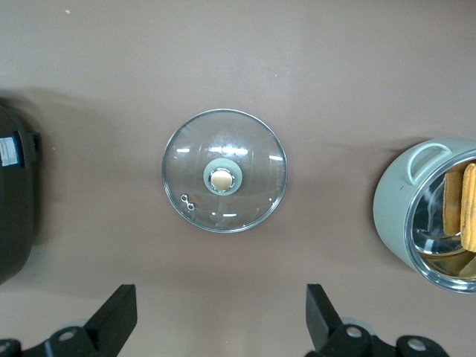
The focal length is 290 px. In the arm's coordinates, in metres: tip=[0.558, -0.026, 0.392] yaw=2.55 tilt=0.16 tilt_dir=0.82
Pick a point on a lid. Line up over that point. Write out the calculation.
Lid: at (245, 186)
Where the gripper would land: (239, 165)
Error right in the picture ≈ 0.010 m
Error up in the picture ≈ -0.045 m
Picture right, in the arm's axes = (cos(yaw), sin(yaw)) = (cos(2.55), sin(2.55)) = (-0.830, 0.558)
Picture up, in the arm's axes = (-sin(yaw), cos(yaw)) = (-0.558, -0.830)
Move = error right × picture right + error up × picture up = 0.010 × (-0.830, 0.558) + (-0.045) × (-0.558, -0.830) = (0.017, 0.043) m
New position = tip + move = (0.558, -0.026) + (0.017, 0.043) = (0.575, 0.017) m
Distance to move = √(0.017² + 0.043²) = 0.046 m
Lined up to begin with (within 0.02 m)? 0.046 ≥ 0.02, so no
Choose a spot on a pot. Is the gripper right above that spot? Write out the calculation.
Pot: at (390, 204)
Where the gripper would land: (239, 165)
Error right in the picture ≈ 0.252 m
Error up in the picture ≈ -0.058 m
Picture right, in the arm's axes = (cos(yaw), sin(yaw)) = (cos(2.55), sin(2.55)) = (-0.830, 0.558)
Picture up, in the arm's axes = (-sin(yaw), cos(yaw)) = (-0.558, -0.830)
Move = error right × picture right + error up × picture up = 0.252 × (-0.830, 0.558) + (-0.058) × (-0.558, -0.830) = (-0.177, 0.189) m
New position = tip + move = (0.558, -0.026) + (-0.177, 0.189) = (0.381, 0.163) m
Distance to move = √((-0.177)² + 0.189²) = 0.259 m
Lined up (within 0.02 m)? 0.259 ≥ 0.02, so no
